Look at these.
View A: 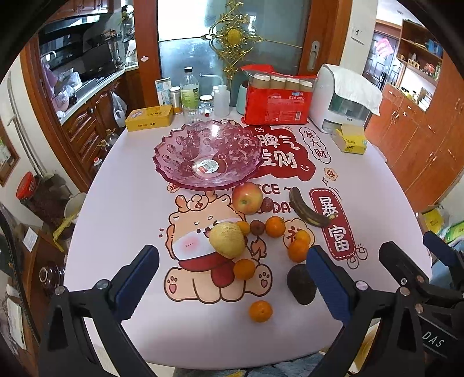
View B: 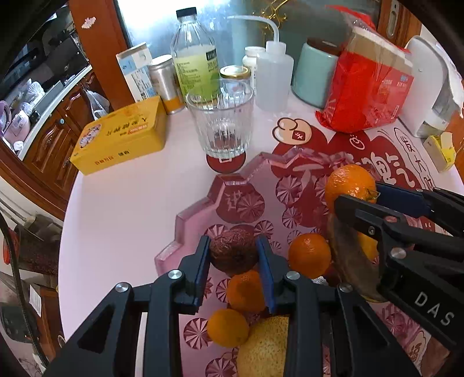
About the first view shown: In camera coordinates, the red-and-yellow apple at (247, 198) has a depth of 36.8 centimetres.
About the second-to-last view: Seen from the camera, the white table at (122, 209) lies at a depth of 38.8 centimetres.
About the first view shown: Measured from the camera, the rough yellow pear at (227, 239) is 29.1 centimetres away.
